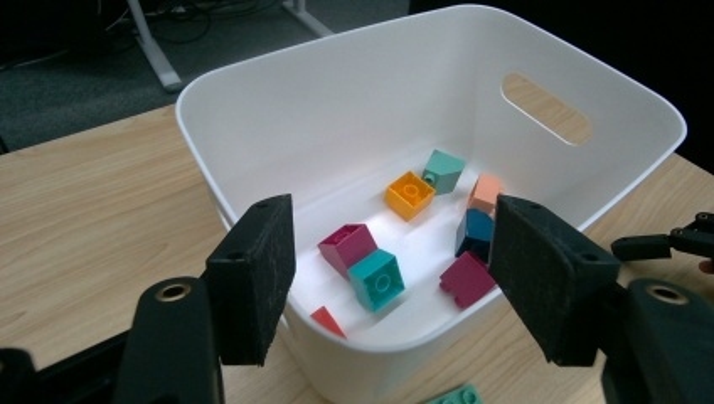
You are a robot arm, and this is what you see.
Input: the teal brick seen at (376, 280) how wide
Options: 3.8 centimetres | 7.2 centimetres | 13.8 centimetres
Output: 3.8 centimetres
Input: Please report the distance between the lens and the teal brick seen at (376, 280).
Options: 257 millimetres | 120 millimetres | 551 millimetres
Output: 257 millimetres
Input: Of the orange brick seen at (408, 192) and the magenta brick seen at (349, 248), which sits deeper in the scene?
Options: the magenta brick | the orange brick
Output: the orange brick
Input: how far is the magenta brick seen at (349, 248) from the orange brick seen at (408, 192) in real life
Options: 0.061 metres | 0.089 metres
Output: 0.089 metres
